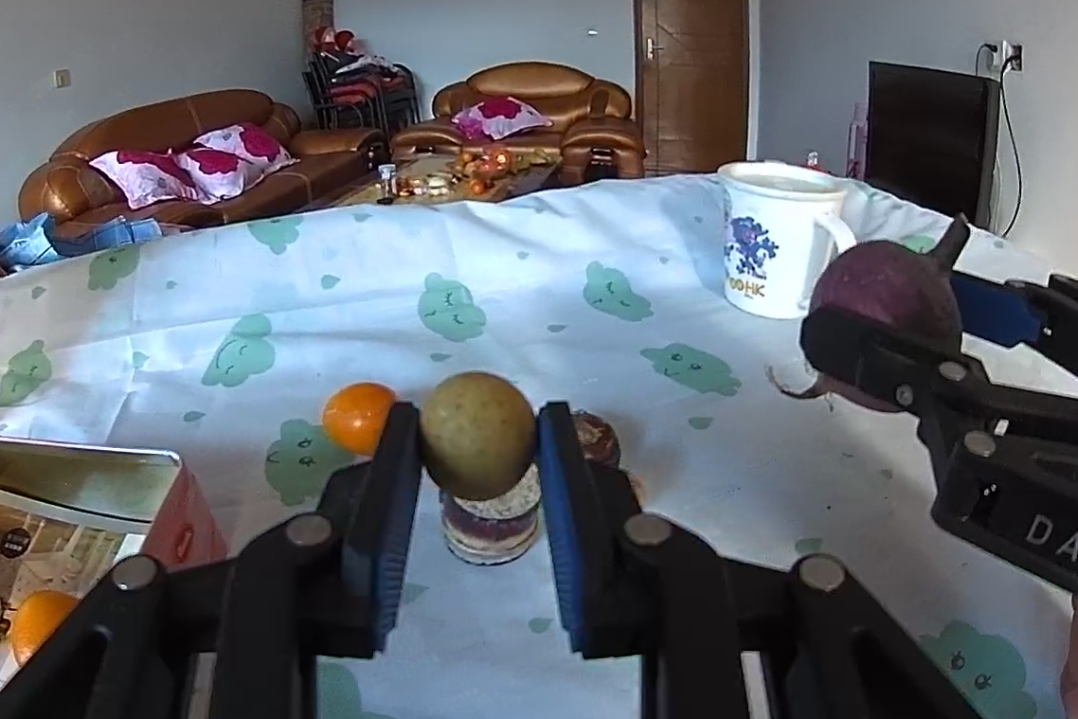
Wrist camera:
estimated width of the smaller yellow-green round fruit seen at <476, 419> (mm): 22
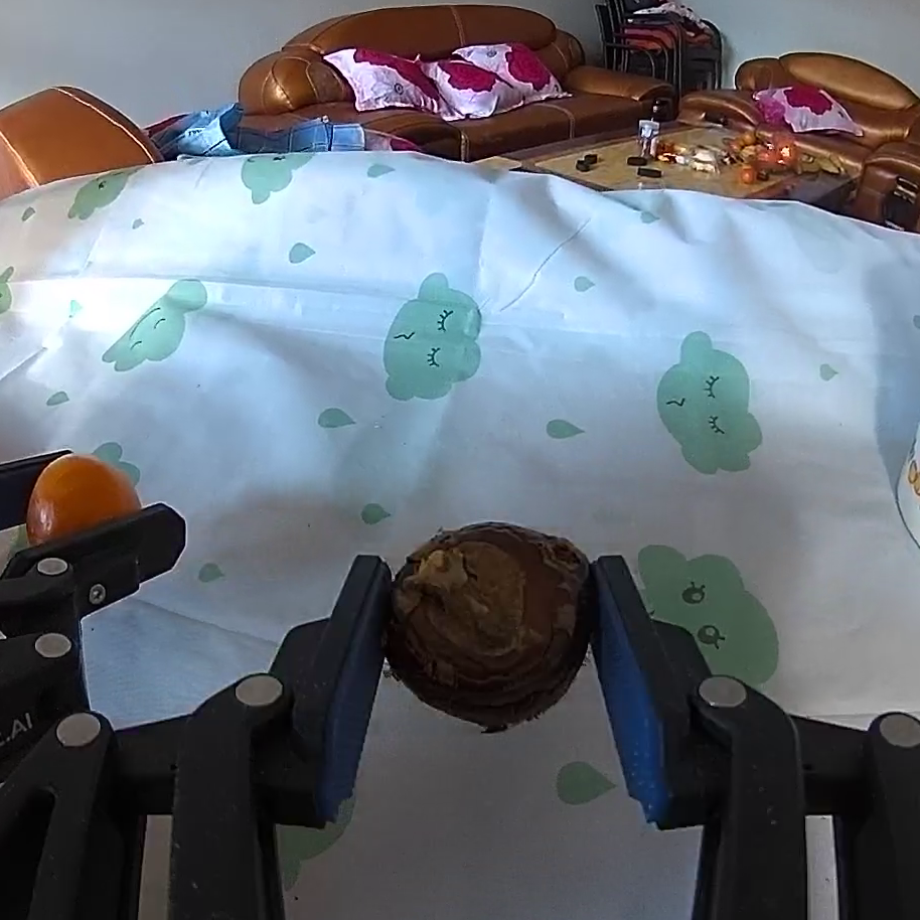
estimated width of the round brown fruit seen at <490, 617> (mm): 35
